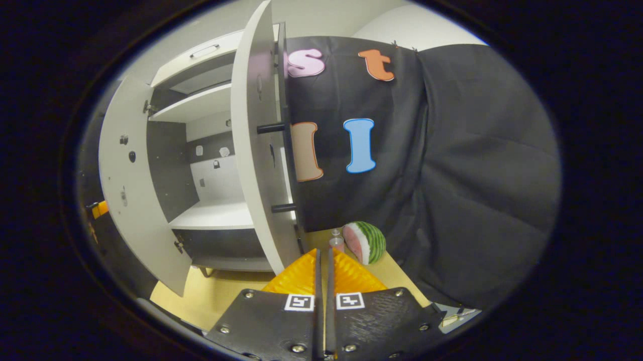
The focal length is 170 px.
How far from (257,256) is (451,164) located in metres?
0.904

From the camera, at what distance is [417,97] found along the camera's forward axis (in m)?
0.588

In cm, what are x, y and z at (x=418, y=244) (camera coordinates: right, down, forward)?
(61.1, 43.9, 83.0)

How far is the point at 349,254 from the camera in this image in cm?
61.3

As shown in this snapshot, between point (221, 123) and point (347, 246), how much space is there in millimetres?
775

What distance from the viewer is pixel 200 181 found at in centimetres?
53.1

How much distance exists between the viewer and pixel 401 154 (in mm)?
683

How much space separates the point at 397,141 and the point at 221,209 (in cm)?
80.1

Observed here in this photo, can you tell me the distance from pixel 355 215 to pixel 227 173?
64.1cm

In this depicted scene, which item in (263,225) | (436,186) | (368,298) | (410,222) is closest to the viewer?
(368,298)

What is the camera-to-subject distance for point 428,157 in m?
0.670

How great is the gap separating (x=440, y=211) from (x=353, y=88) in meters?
0.789

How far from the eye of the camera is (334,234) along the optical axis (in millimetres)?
559

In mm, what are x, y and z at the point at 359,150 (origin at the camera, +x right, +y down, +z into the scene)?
(165, -172, 682)

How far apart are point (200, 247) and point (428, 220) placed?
44.58 inches

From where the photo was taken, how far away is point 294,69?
52.5cm

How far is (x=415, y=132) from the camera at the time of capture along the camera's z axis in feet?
2.149

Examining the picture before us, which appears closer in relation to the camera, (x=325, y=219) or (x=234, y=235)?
(x=234, y=235)

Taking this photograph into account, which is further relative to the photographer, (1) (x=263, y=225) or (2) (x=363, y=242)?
(2) (x=363, y=242)

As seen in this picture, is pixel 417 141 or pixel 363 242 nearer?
pixel 363 242

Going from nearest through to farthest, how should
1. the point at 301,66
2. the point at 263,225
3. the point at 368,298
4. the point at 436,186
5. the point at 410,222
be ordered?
1. the point at 368,298
2. the point at 263,225
3. the point at 301,66
4. the point at 436,186
5. the point at 410,222

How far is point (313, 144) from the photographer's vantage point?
641 millimetres

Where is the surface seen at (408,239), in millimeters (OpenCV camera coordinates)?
(555, 405, 882)
